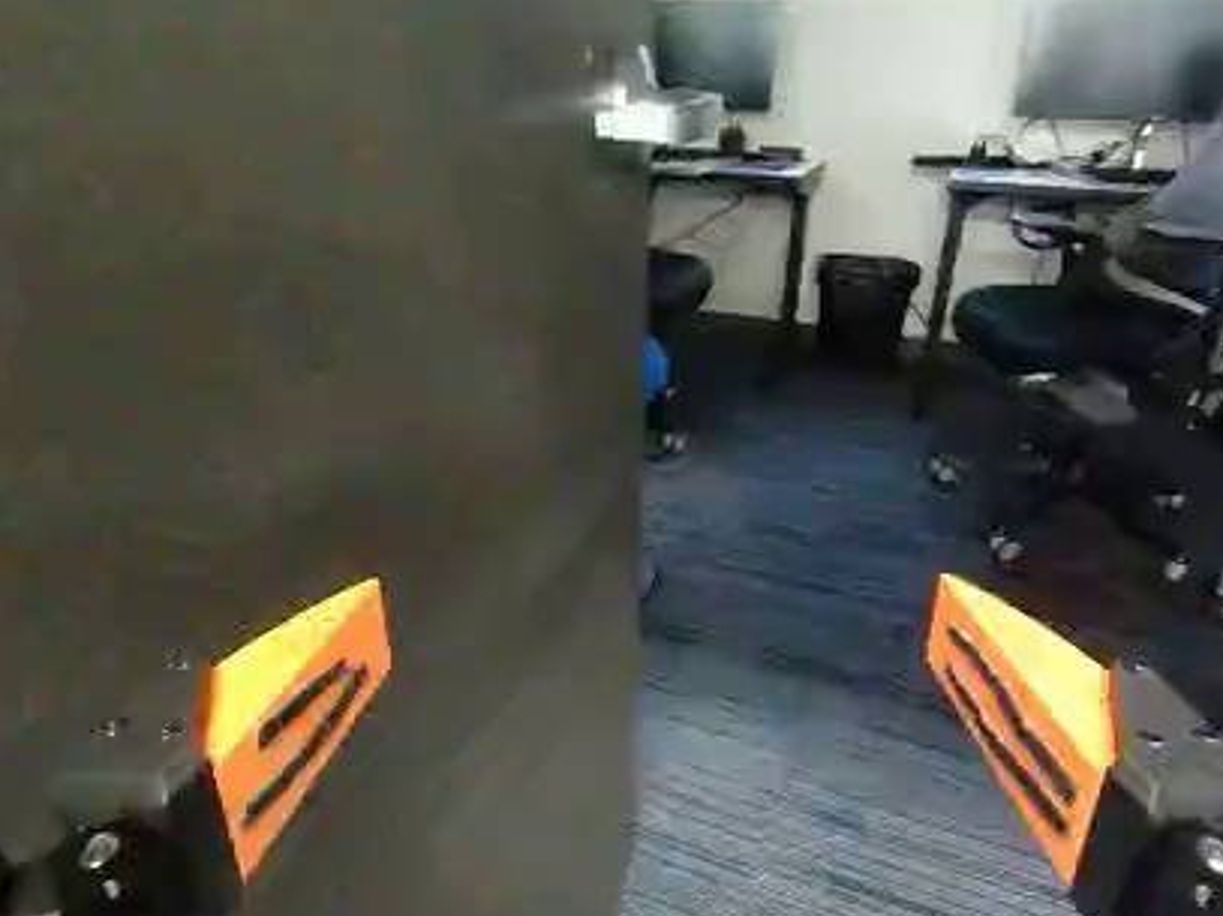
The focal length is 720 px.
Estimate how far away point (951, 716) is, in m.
1.29
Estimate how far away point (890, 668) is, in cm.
138.7
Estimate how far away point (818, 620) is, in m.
1.51
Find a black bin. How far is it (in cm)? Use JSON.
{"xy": [863, 286], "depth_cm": 272.6}
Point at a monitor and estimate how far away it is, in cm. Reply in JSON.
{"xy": [1155, 52], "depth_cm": 219.0}
